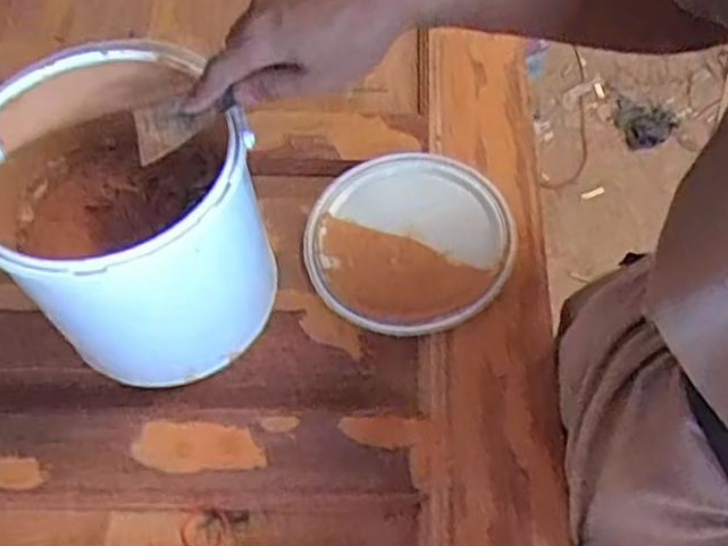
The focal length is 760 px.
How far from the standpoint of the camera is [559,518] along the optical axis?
55.0 cm

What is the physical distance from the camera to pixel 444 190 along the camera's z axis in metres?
0.68

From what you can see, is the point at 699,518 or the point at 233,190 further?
the point at 233,190

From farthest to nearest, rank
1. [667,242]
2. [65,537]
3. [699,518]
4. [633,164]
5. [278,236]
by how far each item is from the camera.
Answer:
[633,164] > [278,236] > [65,537] > [699,518] > [667,242]

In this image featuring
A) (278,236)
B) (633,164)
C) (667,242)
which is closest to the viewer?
(667,242)

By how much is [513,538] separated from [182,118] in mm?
370

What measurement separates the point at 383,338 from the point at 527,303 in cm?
12.2

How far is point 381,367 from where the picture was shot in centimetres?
61.1

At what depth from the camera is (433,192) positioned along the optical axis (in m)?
0.68

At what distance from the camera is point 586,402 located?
513 mm

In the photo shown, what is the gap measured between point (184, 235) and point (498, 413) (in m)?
0.28

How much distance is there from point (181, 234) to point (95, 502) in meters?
0.24

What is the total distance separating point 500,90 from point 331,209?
21.6cm

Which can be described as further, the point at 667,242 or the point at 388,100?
the point at 388,100

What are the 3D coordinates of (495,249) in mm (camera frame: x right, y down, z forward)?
(111, -20, 639)

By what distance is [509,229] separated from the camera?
2.088 ft

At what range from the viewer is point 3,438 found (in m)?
0.60

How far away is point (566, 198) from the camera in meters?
1.81

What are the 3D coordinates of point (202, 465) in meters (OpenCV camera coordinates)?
(-0.119, 0.143, 0.580)

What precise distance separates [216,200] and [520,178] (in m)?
0.32

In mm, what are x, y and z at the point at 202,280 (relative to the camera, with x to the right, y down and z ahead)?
(-106, 5, 513)

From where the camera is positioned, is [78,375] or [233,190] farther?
[78,375]

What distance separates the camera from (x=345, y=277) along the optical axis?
0.65 metres
